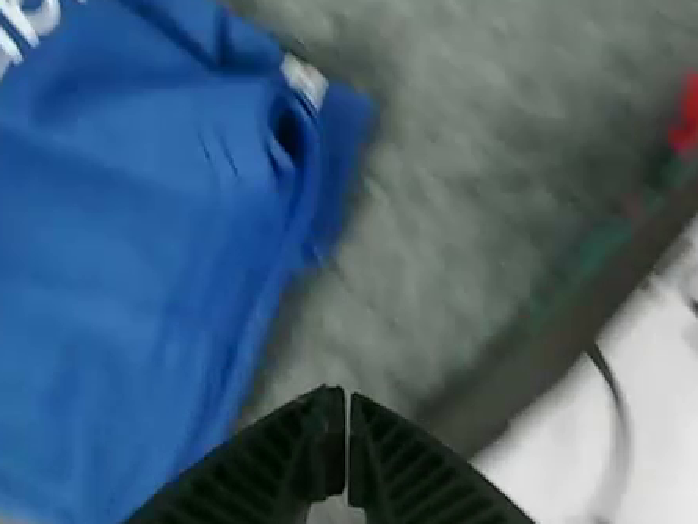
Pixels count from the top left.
Camera-to-spot at pixel 356,247 range? Tell me briefly.
Roughly 8.7 in from the viewpoint.
Camera-to-spot at pixel 527,65 range? Tell me briefly.
Roughly 8.4 in from the viewpoint.
Camera-to-spot at pixel 182,278 range? Tell me briefly.
Roughly 8.4 in from the viewpoint.
Camera-to-spot at pixel 267,57 range? Tell me briefly.
Roughly 8.1 in from the viewpoint.
